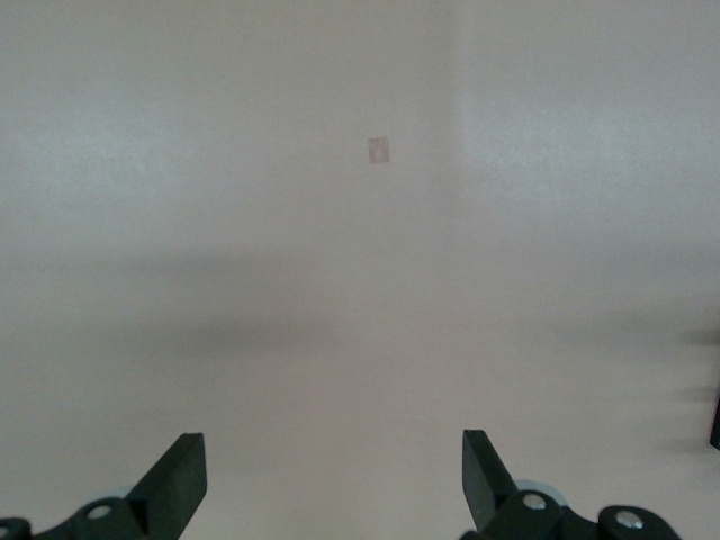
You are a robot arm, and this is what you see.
The range from the camera to the spot at pixel 587,366 is 56.4 cm.
In camera coordinates, the spot at pixel 36,120 has a depth of 52.6 cm.
The spot at pixel 126,108 lies at a distance from the spot at pixel 334,495 of about 57.2 cm.
